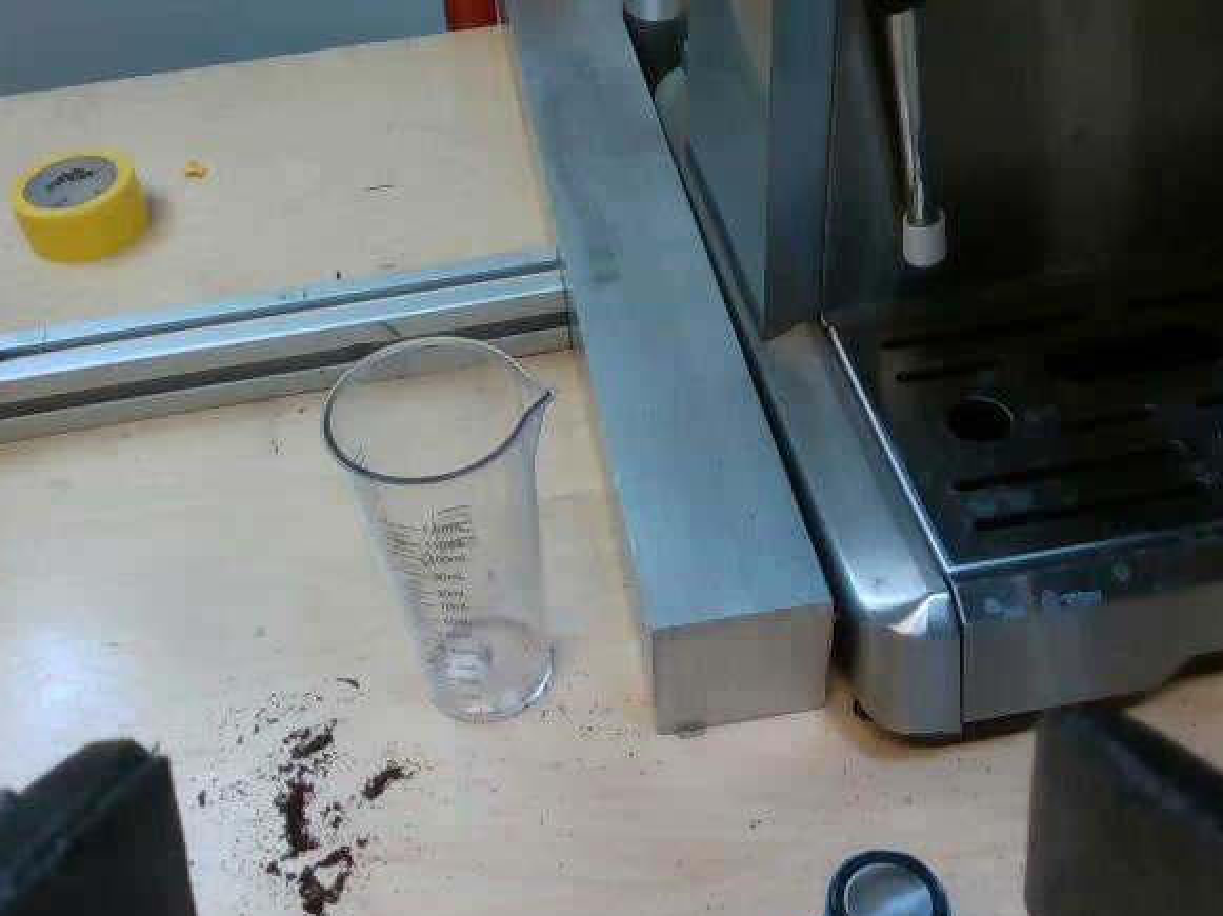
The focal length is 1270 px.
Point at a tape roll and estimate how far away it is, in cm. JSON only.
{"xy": [81, 209], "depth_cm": 56.3}
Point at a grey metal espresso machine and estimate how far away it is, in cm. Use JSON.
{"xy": [960, 201], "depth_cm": 39.2}
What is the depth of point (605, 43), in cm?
57.0
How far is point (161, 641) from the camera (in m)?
0.424
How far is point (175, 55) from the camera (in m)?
0.743
